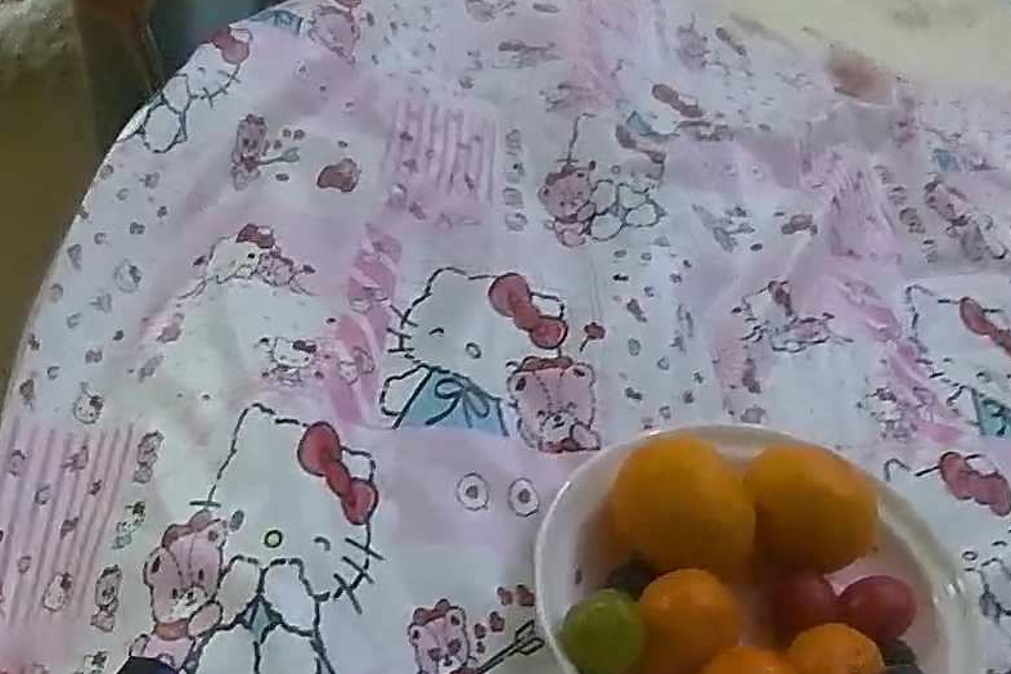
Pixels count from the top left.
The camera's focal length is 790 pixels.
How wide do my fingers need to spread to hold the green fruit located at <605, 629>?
approx. 2.9 centimetres
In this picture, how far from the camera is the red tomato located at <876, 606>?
approx. 30.7 centimetres
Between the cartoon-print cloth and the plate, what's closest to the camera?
the plate
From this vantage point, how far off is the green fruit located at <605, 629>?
approx. 27.0 centimetres
